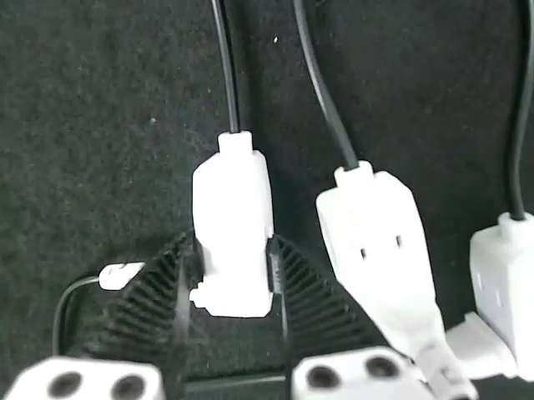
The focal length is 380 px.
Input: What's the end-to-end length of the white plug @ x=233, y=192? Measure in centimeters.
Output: That's around 6.0 cm.
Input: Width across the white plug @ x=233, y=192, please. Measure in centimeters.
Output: Maybe 2.6 cm.
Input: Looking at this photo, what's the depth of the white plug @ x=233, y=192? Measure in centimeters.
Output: The white plug @ x=233, y=192 sits about 11.6 cm away.
